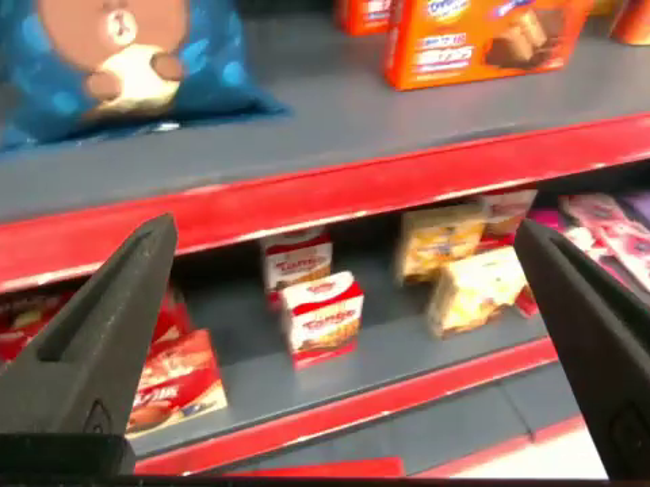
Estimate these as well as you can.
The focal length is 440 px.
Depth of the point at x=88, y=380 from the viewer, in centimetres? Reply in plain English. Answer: The point at x=88, y=380 sits 7.3 cm from the camera.
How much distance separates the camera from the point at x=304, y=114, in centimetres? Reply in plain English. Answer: The camera is separated from the point at x=304, y=114 by 36.4 cm.
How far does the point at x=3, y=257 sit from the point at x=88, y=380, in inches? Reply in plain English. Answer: The vector from the point at x=88, y=380 to the point at x=3, y=257 has a length of 10.1 in.
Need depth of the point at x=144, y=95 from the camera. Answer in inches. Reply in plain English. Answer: The point at x=144, y=95 has a depth from the camera of 11.9 in.
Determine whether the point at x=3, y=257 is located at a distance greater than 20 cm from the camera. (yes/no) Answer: yes
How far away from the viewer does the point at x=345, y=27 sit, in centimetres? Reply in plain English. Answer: The depth of the point at x=345, y=27 is 48.7 cm.
